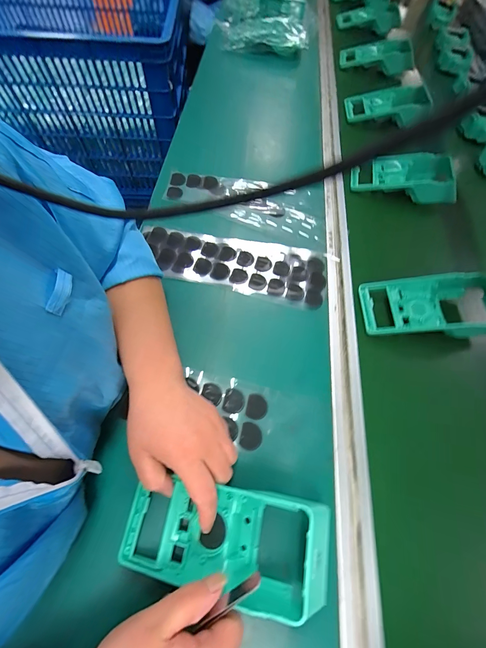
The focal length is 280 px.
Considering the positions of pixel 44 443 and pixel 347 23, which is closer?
pixel 44 443

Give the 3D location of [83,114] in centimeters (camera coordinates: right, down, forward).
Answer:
(-44.0, -58.0, 76.6)

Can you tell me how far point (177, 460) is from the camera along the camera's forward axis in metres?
0.245

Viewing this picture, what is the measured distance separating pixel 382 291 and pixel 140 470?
390 millimetres

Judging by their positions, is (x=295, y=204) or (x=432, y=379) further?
(x=432, y=379)

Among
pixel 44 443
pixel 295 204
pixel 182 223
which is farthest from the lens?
pixel 295 204

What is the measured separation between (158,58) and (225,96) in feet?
1.407

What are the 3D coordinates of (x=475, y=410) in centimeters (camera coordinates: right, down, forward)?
(42.8, 15.9, 51.0)

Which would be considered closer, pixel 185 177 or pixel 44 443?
pixel 44 443

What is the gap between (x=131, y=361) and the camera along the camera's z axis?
278mm

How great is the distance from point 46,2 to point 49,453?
1.470 m

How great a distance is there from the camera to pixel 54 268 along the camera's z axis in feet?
0.731

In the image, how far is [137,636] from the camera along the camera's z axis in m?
0.194

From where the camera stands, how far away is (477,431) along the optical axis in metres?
0.505

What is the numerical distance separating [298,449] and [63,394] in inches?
9.55

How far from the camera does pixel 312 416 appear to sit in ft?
1.092

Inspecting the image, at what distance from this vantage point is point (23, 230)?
7.84 inches

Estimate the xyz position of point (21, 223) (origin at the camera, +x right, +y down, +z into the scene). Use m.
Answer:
(-0.158, -0.072, 0.197)

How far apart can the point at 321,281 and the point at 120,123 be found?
2.581ft

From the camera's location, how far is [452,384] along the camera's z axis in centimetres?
53.9

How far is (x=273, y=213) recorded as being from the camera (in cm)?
47.8

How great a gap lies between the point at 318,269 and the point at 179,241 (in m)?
0.223

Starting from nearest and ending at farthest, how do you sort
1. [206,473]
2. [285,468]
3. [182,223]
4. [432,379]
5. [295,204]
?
[206,473] < [285,468] < [182,223] < [295,204] < [432,379]
